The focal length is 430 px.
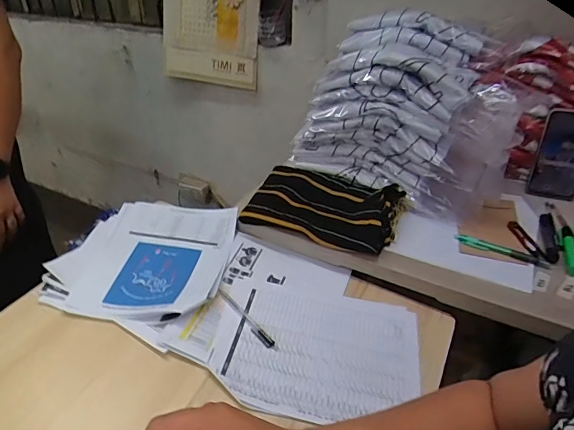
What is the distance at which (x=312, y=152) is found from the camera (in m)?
0.859

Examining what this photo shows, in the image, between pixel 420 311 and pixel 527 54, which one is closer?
pixel 420 311

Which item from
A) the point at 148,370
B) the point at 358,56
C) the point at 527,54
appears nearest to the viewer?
the point at 148,370

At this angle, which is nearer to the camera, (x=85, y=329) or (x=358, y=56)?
(x=85, y=329)

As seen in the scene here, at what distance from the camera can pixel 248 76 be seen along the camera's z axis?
1.343 m

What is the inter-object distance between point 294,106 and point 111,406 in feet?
3.469

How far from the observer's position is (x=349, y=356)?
0.612m

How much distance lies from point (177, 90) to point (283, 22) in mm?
477

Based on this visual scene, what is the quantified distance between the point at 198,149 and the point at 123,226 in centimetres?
96.4

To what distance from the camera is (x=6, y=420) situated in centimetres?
50.4

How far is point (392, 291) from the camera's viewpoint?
0.711 meters

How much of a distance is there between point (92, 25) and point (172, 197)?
0.760m

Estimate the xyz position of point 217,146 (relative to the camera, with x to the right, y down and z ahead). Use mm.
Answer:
(-278, -272, 1675)

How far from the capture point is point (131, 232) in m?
0.779

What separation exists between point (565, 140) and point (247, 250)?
63.2cm

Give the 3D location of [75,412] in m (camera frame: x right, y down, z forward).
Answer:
(-0.274, 0.256, 0.532)

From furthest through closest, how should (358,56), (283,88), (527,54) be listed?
(283,88), (527,54), (358,56)

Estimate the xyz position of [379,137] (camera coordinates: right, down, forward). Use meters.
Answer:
(0.167, -0.142, 0.799)

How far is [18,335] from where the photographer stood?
584 mm

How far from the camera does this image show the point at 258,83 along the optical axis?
53.11 inches

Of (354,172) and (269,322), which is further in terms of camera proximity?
(354,172)

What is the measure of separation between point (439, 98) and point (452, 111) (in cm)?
3.0

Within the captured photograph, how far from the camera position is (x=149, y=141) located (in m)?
1.733
